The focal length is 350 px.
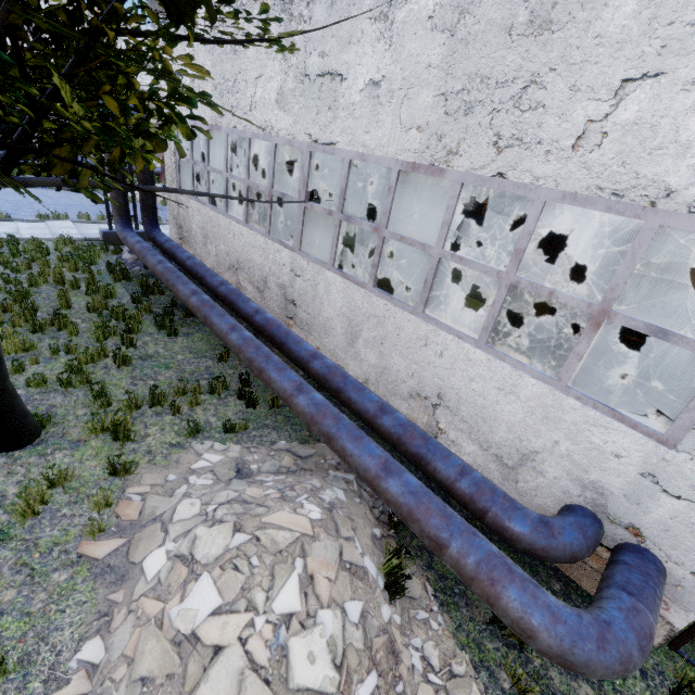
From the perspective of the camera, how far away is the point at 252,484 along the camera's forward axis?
5.38 metres

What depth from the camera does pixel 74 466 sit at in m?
5.61

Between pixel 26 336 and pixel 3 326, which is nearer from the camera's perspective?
pixel 26 336

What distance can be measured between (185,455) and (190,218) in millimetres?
10333

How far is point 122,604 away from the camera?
4059 millimetres

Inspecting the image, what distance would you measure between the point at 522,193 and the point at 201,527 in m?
6.14

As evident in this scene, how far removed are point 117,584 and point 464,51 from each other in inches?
334

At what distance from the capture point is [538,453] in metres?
5.42

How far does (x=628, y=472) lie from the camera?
15.1 feet

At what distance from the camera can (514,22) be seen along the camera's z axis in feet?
14.6

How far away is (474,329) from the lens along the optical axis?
6.98m

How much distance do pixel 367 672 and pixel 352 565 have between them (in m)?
1.00

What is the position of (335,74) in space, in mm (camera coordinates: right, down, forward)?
(-243, -5305, 6750)

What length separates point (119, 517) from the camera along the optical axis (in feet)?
16.5

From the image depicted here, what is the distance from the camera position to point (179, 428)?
670 cm

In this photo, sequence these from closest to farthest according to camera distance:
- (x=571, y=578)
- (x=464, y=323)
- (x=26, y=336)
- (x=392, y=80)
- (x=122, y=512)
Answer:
(x=122, y=512)
(x=571, y=578)
(x=392, y=80)
(x=464, y=323)
(x=26, y=336)

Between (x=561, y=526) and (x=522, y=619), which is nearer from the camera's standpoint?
(x=522, y=619)

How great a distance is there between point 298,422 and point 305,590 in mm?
3798

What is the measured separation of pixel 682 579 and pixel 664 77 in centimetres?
589

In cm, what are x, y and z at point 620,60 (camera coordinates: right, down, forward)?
(301, -316, 383)

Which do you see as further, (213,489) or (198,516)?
(213,489)

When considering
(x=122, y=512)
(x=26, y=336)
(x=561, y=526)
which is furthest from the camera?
(x=26, y=336)

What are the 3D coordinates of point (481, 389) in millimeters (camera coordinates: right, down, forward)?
(2275, 709, 5895)
